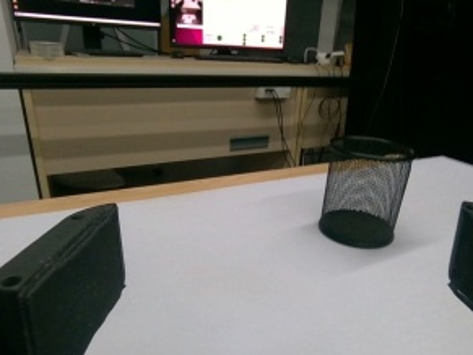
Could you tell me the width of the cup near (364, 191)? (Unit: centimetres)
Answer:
~7.7 centimetres
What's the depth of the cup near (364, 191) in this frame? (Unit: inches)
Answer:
~13.5 inches
